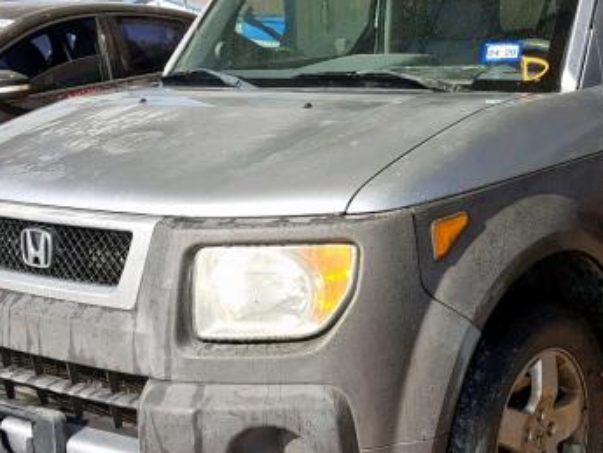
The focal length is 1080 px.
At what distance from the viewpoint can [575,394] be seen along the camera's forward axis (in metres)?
2.97

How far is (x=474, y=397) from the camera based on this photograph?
2588 millimetres

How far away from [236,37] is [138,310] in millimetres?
1754

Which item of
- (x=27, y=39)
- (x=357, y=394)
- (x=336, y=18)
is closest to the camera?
(x=357, y=394)

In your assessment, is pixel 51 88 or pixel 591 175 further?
pixel 51 88

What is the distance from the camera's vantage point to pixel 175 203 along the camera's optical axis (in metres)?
2.48

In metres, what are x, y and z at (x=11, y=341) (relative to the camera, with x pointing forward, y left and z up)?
(2.71, 0.71, -0.28)

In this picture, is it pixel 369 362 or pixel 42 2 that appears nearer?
pixel 369 362

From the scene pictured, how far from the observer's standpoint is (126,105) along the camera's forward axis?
3413 millimetres

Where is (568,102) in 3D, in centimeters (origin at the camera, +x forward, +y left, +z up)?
(297, -74, 34)

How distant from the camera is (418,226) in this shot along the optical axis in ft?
7.97

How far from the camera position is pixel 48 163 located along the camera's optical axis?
2882 millimetres

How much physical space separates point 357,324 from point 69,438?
2.53ft

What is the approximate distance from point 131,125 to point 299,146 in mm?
640

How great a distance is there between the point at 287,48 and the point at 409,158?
139 cm

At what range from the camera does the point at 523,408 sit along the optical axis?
111 inches

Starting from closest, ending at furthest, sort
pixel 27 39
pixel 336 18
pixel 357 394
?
pixel 357 394, pixel 336 18, pixel 27 39

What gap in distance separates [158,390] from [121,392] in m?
0.18

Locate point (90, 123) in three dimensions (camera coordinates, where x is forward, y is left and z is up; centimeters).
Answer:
(321, 62, 30)

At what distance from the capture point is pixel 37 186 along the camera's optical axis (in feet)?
9.08

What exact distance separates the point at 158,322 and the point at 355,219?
0.50 meters

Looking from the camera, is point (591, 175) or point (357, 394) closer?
point (357, 394)

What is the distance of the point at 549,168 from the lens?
2.82m
